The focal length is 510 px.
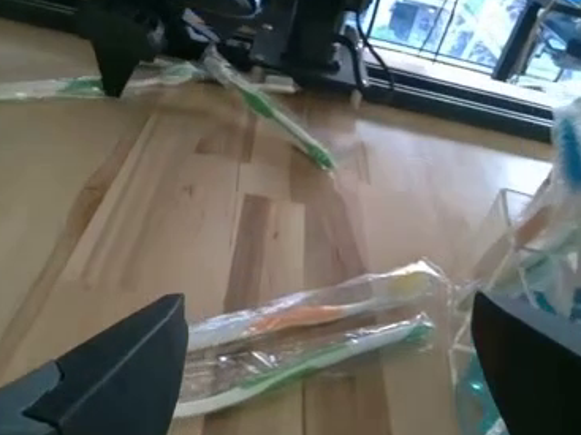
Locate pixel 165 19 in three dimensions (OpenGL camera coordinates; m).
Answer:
(-0.098, 0.155, -0.403)

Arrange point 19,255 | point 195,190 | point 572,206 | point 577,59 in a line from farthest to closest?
point 577,59 → point 195,190 → point 19,255 → point 572,206

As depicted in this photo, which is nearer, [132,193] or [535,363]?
[535,363]

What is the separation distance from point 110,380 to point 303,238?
0.913ft

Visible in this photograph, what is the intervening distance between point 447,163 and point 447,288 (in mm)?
181

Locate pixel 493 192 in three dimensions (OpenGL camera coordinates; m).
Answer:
(0.182, 0.023, -0.461)

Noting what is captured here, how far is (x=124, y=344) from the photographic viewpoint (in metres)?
0.078

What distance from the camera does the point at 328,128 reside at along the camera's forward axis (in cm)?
48.4

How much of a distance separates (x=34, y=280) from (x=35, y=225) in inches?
1.80

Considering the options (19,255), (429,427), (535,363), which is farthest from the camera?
(19,255)

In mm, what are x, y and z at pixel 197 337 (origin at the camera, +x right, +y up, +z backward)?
(-46, -59, -252)

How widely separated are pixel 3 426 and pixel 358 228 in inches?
12.72

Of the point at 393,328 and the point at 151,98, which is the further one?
the point at 151,98

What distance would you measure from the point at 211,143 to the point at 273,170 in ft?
0.186

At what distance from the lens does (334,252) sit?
34.0 centimetres

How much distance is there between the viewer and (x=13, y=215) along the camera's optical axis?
29.8 centimetres

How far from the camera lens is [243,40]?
55.6cm

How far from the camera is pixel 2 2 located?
51.1 centimetres

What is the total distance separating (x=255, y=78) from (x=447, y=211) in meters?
0.236

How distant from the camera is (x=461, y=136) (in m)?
0.542

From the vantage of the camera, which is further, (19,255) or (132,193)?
(132,193)

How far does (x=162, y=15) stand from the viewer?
15.69 inches

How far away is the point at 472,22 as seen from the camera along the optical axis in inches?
124.34
